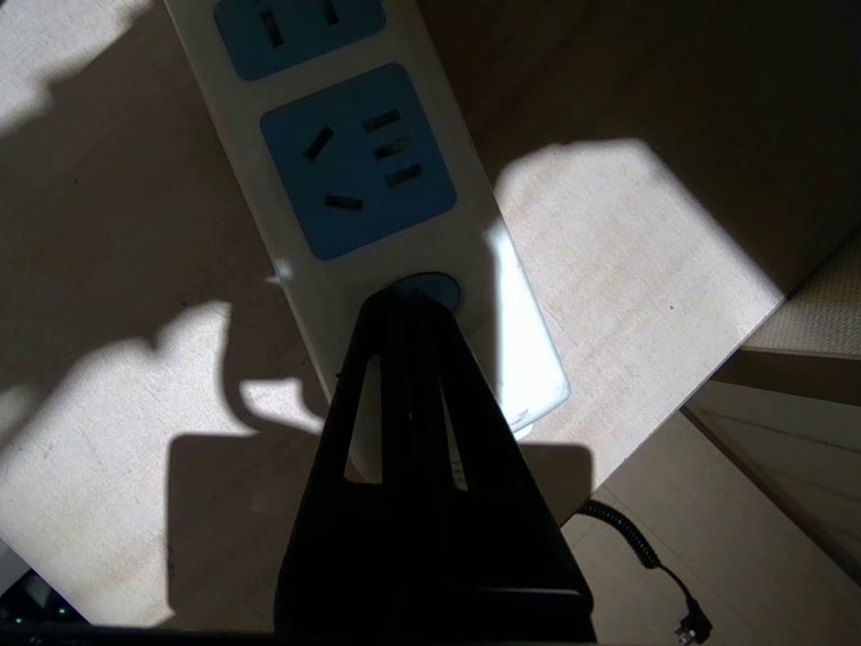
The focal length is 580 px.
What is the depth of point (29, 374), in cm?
16.5
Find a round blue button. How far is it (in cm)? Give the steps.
Location: (437, 287)
Endpoints: (405, 277), (461, 298)
Size in the image = sqrt((461 - 405)**2 + (298 - 277)**2) = 60 px
True size ~ 1.3 cm
Distance = focal length * true size / size in the image = 580 * 1.3 / 60 = 12.6 cm
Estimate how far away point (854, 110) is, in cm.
20.3
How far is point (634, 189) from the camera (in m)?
0.192
